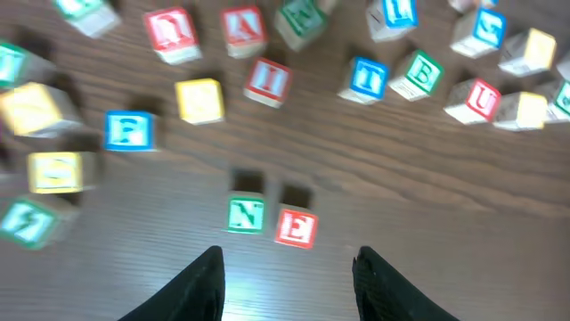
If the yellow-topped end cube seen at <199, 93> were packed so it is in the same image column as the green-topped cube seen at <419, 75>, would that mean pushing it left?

No.

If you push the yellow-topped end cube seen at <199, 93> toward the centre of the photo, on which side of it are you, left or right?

Left.

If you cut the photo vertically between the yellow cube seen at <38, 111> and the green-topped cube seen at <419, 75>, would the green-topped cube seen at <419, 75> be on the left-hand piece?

No.

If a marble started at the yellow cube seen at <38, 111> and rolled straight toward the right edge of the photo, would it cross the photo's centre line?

Yes.

